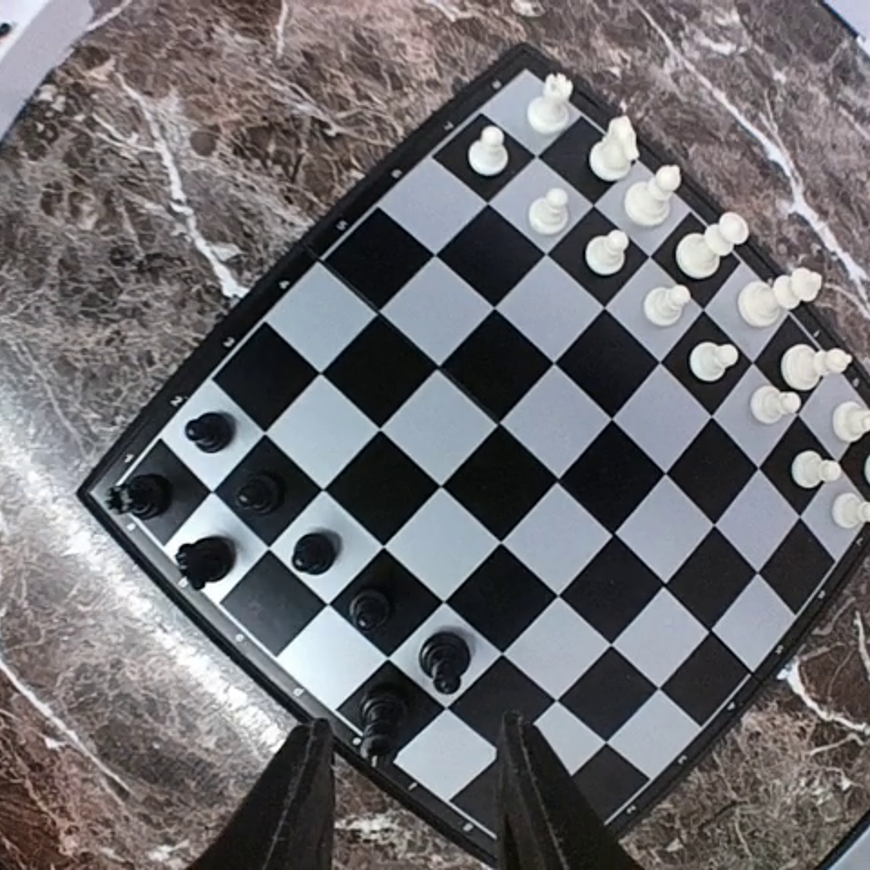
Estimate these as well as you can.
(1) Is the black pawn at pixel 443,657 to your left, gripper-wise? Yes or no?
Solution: No.
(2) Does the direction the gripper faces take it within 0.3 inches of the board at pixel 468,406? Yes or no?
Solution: No.
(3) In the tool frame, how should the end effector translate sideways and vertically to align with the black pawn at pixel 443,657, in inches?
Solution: 0.4 inches to the right, 3.2 inches down.
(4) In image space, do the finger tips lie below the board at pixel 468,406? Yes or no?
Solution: Yes.
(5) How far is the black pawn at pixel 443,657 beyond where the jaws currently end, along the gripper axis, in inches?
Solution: ~4.0 inches.
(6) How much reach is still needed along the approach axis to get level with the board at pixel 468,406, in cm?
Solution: ~15.5 centimeters.
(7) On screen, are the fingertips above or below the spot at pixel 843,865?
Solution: Above.
